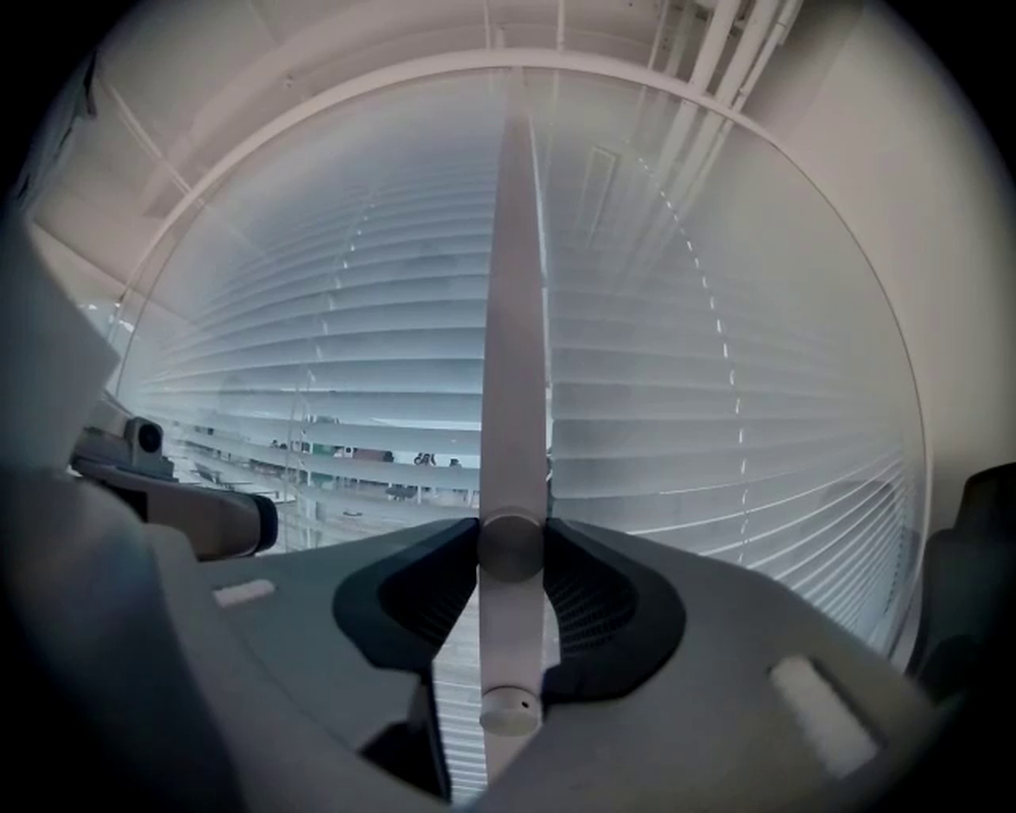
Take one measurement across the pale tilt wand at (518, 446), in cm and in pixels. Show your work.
True size ≈ 2.8 cm
Edges: (482, 445), (545, 447)
Apparent size = sqrt((545 - 482)^2 + (447 - 445)^2) = 63 px
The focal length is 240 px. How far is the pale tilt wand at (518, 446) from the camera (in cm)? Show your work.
Distance = focal length * true size / apparent size = 240 * 2.8 / 63 = 10.7 cm
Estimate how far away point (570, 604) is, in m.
0.076
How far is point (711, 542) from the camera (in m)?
0.131
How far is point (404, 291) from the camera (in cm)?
18.1
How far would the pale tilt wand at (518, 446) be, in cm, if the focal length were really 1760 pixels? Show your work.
Distance = focal length * true size / apparent size = 1760 * 2.8 / 63 = 78.2 cm
